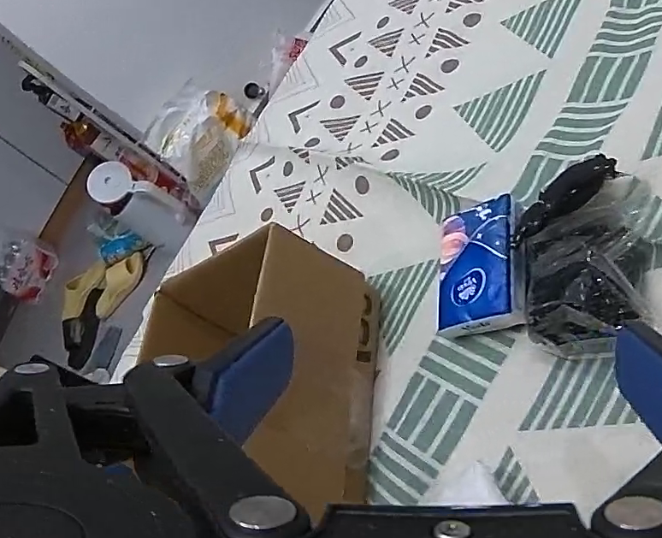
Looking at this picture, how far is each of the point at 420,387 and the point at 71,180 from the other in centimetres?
255.4

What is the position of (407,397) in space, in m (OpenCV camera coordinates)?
(0.043, 0.076, 0.369)

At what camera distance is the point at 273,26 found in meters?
1.59

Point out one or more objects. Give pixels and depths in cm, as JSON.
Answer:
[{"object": "box", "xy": [322, 374], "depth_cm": 36.6}, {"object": "tissue pack", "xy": [477, 270], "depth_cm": 33.6}]

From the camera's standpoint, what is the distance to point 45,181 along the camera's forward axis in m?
2.54

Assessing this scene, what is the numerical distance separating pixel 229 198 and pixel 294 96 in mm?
128

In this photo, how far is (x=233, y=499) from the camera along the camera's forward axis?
64 millimetres

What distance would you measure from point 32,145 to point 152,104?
4.156ft

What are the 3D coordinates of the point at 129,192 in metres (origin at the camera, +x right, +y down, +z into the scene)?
(-0.525, -0.183, 1.592)

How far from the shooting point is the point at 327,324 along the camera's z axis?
0.38m

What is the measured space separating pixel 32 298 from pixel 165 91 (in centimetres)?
138.2

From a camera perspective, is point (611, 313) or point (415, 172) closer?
point (611, 313)

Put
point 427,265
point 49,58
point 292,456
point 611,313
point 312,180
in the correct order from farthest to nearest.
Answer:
point 49,58 > point 312,180 > point 427,265 > point 292,456 > point 611,313

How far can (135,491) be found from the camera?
6.4 centimetres

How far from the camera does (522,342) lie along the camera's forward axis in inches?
12.93

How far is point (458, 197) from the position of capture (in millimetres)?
396

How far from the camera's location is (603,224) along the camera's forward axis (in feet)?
0.94

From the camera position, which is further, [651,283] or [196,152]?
[196,152]
